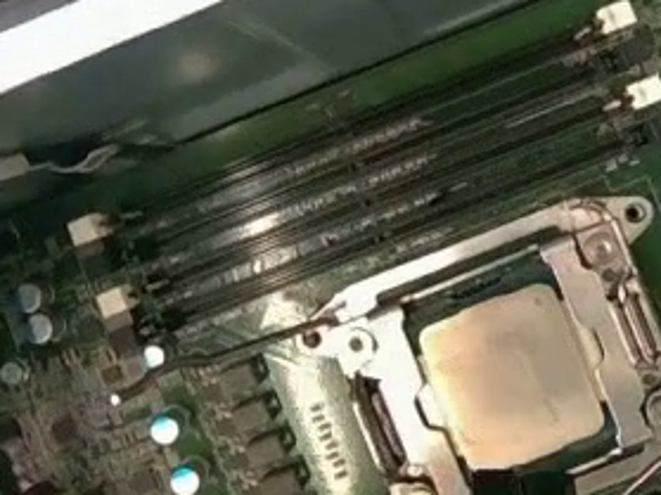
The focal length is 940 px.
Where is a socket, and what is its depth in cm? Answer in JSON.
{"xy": [515, 368], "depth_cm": 24.6}
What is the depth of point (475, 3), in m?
0.237
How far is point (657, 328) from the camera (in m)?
0.249
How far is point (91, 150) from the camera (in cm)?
23.5
